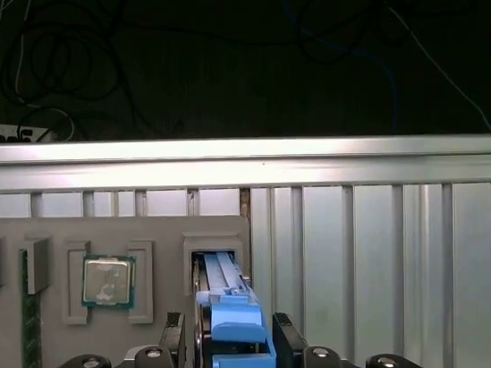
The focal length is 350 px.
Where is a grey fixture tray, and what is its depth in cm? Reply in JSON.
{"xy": [50, 234], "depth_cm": 25.7}
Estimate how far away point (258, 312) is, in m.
0.127
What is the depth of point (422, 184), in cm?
27.4
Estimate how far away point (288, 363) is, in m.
0.114
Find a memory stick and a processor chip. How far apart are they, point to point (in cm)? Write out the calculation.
Memory stick: pixel (29, 329), depth ≈ 24.2 cm
Processor chip: pixel (109, 280), depth ≈ 24.9 cm
Difference in the image plane ≈ 6.3 cm
Depth difference = 24.9 - 24.2 = 0.7 cm
Total distance = √(difference in the image plane² + depth difference²) = √(6.3² + 0.7²) = 6.3 cm
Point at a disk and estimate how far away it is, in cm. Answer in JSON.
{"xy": [228, 284], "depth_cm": 16.3}
